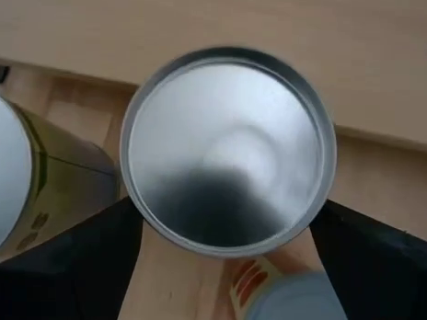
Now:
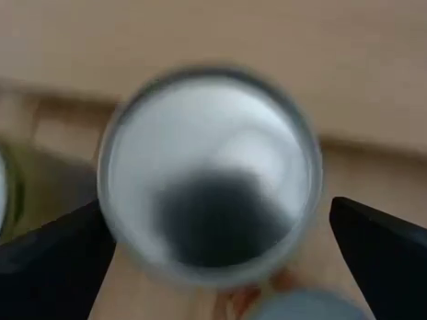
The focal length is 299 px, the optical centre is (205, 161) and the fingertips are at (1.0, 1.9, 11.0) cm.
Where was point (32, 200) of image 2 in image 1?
[52, 173]
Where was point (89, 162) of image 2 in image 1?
[101, 144]
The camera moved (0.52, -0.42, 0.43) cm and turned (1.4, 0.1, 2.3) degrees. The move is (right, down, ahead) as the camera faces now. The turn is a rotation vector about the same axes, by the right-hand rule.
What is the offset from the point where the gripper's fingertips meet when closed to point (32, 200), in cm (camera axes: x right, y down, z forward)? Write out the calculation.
Match in image 1: (52, 173)
Lens distortion: small
Without the rotation = (52, 173) rotated by (-1.4, -0.1, -2.3) degrees = (52, 186)
Disparity in x = 52 - 32 = 20 px
Pixels from centre = 52 - 205 = -153 px
Depth = (focal length * move right - pixels from centre * move ahead) / disparity = (299 * 0.52 - (-153) * 0.43) / 20 = (155.48 - (-65.79)) / 20 = 221.27 / 20 = 11.1 cm
Right of the camera = (x - centre x) * depth / focal length = (32 - 205) * 11.1 / 299 = -6.4 cm
Down from the camera = (y - centre y) * depth / focal length = (200 - 161) * 11.1 / 299 = 1.4 cm
From the fingertips = (right, down, depth) - fingertips = (-6.4, 1.4, 11.1) - (1.0, 1.9, 11.0) = (-7.4, -0.5, 0.1) cm
If I closed now, would that point be between the fingertips? no
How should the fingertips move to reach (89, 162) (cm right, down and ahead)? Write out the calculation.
Match in image 1: (101, 144)
Lens distortion: small
Without the rotation = (101, 144) rotated by (-1.4, -0.1, -2.3) degrees = (100, 156)
Disparity in x = 100 - 89 = 11 px
Pixels from centre = 100 - 205 = -105 px
Depth = (focal length * move right - pixels from centre * move ahead) / disparity = (299 * 0.52 - (-105) * 0.43) / 11 = (155.48 - (-45.15)) / 11 = 200.63 / 11 = 18.2 cm
Right of the camera = (x - centre x) * depth / focal length = (89 - 205) * 18.2 / 299 = -7.1 cm
Down from the camera = (y - centre y) * depth / focal length = (162 - 161) * 18.2 / 299 = 0.1 cm
From the fingertips = (right, down, depth) - fingertips = (-7.1, 0.1, 18.2) - (1.0, 1.9, 11.0) = (-8.1, -1.8, 7.2) cm
If I closed now, would that point be between the fingertips? no
